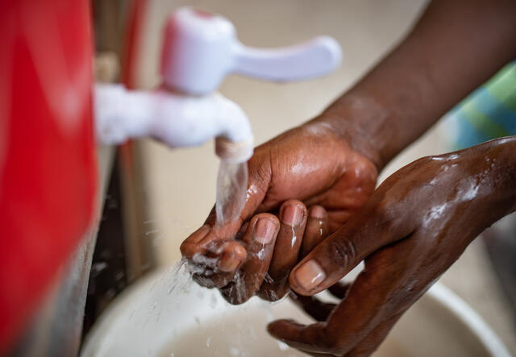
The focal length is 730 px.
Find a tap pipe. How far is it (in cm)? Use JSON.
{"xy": [173, 119], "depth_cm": 38.4}
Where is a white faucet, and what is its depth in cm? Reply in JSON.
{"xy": [198, 85], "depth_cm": 37.8}
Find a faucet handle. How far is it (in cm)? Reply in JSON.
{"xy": [226, 54], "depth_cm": 37.6}
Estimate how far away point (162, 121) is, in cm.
38.5
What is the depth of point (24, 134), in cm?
32.3
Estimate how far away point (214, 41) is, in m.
0.366
